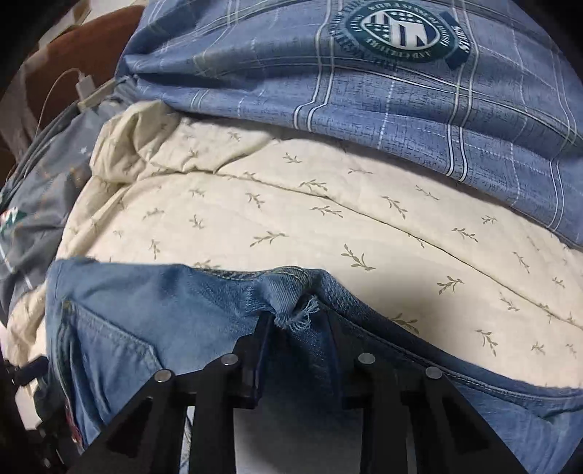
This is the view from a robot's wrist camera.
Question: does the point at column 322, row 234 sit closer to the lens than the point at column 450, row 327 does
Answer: no

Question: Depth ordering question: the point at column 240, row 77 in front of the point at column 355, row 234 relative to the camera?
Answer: no

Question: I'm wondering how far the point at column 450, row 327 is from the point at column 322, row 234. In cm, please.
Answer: 11.6 cm

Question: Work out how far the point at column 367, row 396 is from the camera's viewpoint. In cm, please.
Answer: 6.1 cm

